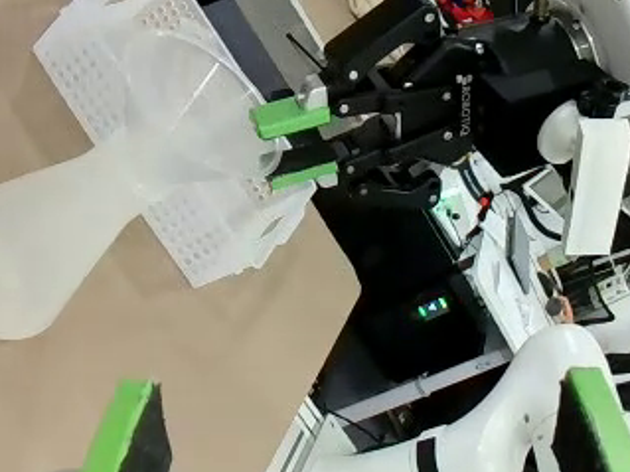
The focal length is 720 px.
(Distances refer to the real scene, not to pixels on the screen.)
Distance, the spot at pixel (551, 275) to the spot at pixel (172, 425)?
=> 2.283 m
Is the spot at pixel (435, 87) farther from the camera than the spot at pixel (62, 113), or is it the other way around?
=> The spot at pixel (62, 113)
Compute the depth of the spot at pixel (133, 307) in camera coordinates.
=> 0.568 m
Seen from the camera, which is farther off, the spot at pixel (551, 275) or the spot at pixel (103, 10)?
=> The spot at pixel (551, 275)
